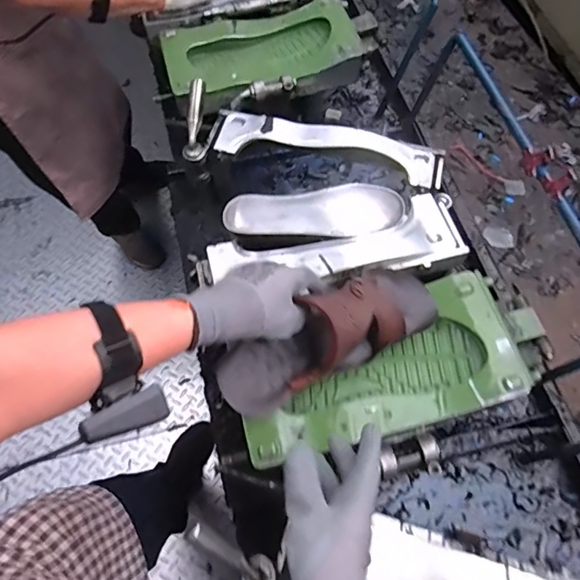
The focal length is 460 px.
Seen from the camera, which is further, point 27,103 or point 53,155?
point 53,155

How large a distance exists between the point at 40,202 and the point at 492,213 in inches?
57.97

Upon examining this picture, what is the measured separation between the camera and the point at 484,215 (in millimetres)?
922

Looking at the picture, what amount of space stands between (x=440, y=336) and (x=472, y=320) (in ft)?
0.158

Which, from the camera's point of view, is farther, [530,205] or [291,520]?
[530,205]

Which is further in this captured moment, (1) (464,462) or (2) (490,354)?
(1) (464,462)

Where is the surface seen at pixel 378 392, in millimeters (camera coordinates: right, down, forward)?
(112, 129, 577)

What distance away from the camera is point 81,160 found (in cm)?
105.0

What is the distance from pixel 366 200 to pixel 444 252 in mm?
133

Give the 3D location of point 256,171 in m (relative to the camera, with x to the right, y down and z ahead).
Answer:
(-0.064, -0.227, 0.877)

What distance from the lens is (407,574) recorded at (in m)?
0.478

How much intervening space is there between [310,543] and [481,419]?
0.448 m

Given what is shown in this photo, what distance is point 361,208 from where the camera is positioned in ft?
2.123

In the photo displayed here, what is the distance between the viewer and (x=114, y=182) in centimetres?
117.4

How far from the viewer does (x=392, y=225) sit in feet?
2.093

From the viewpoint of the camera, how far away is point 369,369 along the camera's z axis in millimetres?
602

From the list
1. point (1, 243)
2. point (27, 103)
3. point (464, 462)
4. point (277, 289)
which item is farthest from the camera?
point (1, 243)

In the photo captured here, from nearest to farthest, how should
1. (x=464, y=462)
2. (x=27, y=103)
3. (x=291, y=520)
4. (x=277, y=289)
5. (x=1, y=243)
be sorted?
(x=291, y=520)
(x=277, y=289)
(x=464, y=462)
(x=27, y=103)
(x=1, y=243)

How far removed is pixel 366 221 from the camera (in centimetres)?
63.8

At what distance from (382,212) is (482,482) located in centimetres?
41.8

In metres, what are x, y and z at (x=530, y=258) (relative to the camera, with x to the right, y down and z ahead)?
(0.459, -0.060, 0.872)

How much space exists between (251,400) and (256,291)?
137 mm

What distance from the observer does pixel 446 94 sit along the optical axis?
1.107 m
